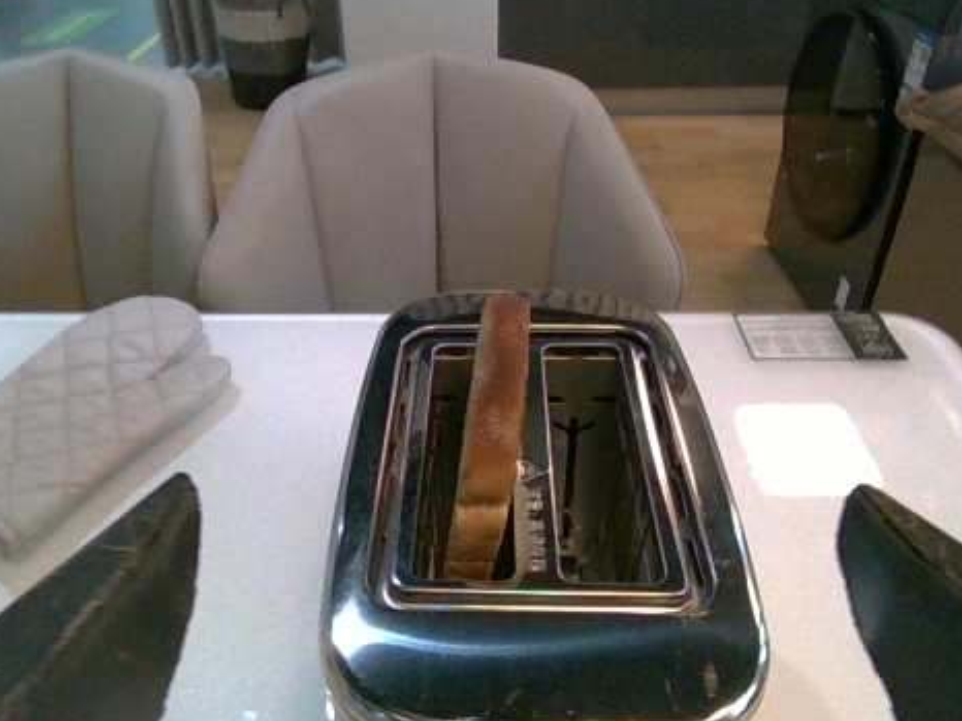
- How far is the toaster beyond where the jaws currently end, along the gripper axis? Reply in plain English.
- Close to 4.0 inches.
- Looking at the gripper, is the toaster off to its left or its right? Reply in plain English.
- Pretty sure it's right.
- Would a 3 inches advance of the TCP along its approach vector fall short of the bread?
- Yes.
- Teleop question: on the wrist feed, do I drive up or down to aim at the toaster? Reply in plain English.
- Down from the camera's view.
